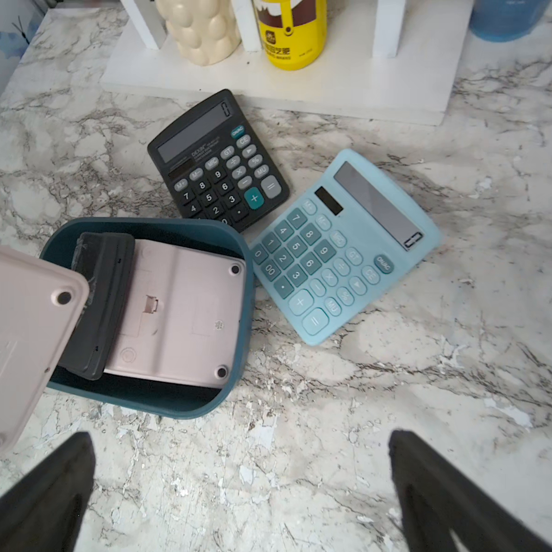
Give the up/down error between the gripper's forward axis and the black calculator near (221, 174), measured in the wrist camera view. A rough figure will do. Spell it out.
up by three centimetres
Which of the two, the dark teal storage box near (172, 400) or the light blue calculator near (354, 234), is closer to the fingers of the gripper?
the dark teal storage box
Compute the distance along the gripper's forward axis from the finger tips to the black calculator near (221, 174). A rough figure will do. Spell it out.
thirty centimetres
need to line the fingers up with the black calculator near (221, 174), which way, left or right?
left
